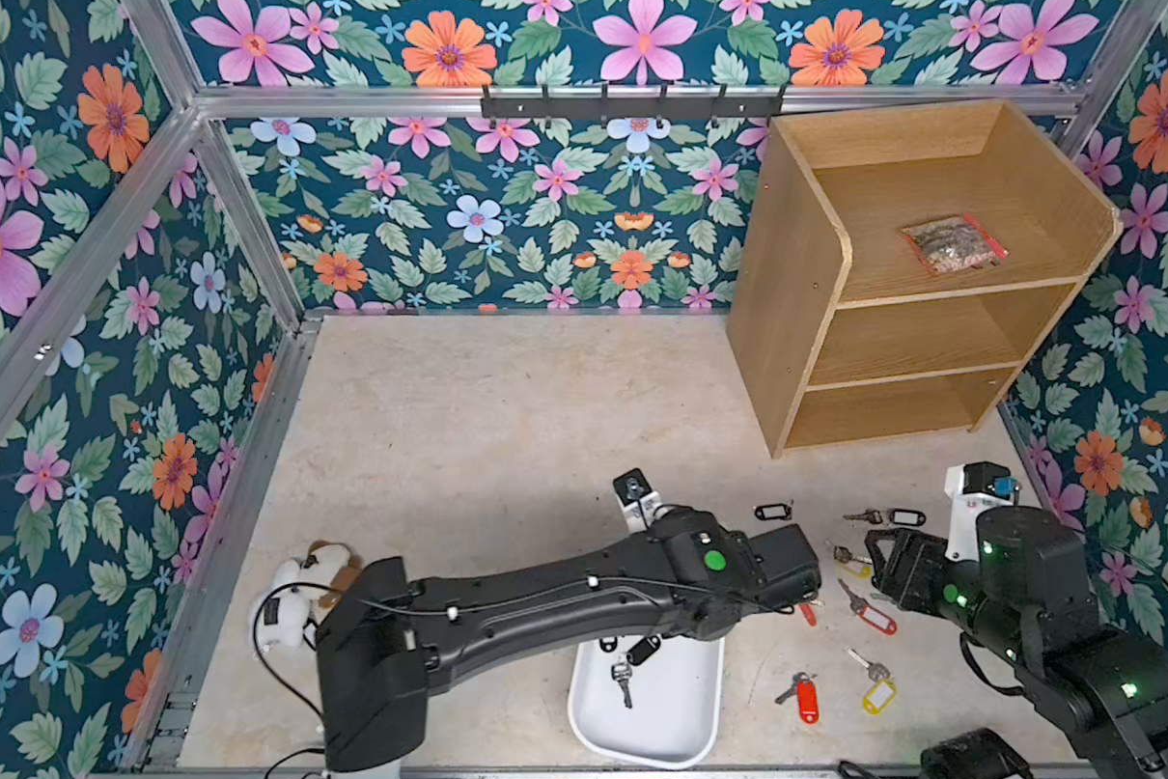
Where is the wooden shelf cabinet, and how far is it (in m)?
(885, 280), 0.818 m
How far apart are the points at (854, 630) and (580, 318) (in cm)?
64.8
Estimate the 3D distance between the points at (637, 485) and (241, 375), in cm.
76.9
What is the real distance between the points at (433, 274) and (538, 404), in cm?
30.2
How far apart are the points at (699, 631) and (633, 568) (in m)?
0.085
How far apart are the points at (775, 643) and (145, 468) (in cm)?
82.2
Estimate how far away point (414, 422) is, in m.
1.085
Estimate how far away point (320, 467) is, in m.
1.041
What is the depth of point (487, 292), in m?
1.246
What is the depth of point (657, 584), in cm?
49.1
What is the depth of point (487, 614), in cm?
45.1
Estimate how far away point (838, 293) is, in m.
0.782
